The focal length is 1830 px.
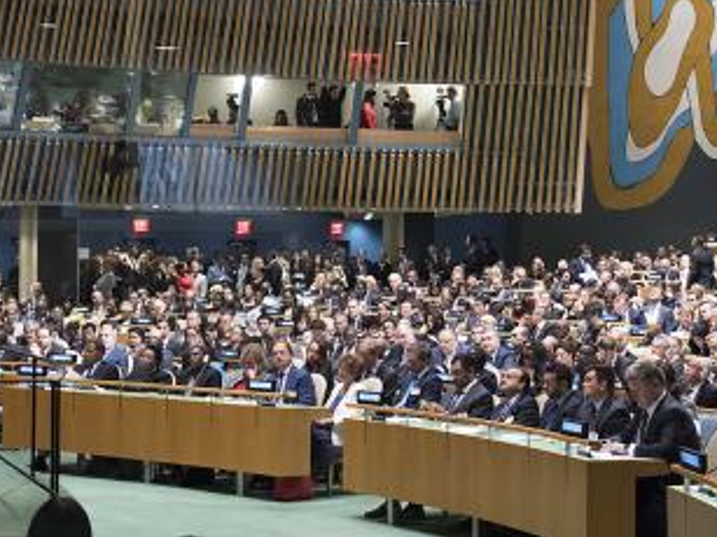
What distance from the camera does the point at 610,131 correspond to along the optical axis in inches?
1136

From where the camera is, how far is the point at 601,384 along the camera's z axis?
10903mm

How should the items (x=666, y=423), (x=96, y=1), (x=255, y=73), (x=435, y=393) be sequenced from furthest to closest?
(x=255, y=73)
(x=435, y=393)
(x=666, y=423)
(x=96, y=1)

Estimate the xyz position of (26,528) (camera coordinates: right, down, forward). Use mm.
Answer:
(-455, 359, 2582)

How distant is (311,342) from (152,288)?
367 inches

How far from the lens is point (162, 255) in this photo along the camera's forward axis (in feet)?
84.9

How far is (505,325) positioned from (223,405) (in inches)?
285

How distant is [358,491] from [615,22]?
16.9 meters

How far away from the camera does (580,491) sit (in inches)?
397

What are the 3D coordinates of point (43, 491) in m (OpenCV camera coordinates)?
(-0.46, 0.33, 2.74)

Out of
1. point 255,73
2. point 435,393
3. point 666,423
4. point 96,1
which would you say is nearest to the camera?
point 96,1

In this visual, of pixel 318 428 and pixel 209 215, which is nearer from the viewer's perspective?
pixel 318 428

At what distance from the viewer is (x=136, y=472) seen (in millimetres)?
15193

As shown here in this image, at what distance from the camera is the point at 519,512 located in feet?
35.7

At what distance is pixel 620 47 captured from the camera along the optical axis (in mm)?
28362

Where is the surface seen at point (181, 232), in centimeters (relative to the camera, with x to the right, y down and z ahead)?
(-253, -52, 2660)

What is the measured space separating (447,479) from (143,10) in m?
8.82

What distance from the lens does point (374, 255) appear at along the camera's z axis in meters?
29.8

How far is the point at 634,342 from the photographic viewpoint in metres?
18.9

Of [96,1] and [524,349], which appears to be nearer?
[96,1]

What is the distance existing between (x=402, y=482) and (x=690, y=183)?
1841 centimetres

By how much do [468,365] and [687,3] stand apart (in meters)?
17.1

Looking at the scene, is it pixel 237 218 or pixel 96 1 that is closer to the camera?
pixel 96 1
